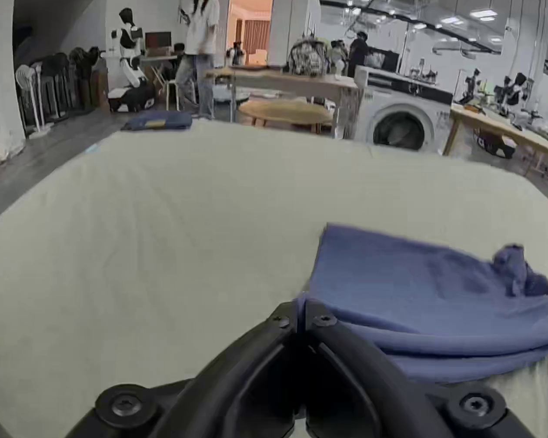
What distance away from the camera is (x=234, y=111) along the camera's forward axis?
171.7 cm

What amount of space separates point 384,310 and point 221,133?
30.82 inches

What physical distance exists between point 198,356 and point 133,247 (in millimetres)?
233

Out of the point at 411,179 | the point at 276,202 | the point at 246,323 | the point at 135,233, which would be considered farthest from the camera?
the point at 411,179

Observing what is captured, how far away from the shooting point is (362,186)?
2.142ft

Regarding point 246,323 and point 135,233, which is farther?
point 135,233

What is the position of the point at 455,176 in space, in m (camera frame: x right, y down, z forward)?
(0.695, -0.151, 0.769)

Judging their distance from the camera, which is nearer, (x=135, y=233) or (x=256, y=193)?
(x=135, y=233)

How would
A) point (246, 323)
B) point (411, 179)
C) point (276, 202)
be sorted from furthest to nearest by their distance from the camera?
point (411, 179) → point (276, 202) → point (246, 323)

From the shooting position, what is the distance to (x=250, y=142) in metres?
0.823

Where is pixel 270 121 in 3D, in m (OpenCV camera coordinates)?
(-0.028, -0.637, 1.544)

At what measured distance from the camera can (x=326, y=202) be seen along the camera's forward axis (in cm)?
57.4

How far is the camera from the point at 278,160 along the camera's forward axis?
28.72 inches

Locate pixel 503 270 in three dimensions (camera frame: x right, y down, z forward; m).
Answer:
(0.478, 0.124, 0.364)

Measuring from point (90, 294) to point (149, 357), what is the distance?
152 millimetres

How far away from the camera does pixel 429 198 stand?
0.623 metres

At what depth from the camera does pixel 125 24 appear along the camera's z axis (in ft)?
7.404

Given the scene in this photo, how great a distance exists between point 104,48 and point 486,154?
279.07 inches

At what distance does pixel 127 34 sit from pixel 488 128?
411.5cm

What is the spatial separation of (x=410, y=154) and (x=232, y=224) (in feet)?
2.677

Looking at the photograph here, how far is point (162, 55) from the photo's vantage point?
370.2cm

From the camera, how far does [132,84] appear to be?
2828mm

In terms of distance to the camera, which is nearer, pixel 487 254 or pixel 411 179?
pixel 487 254
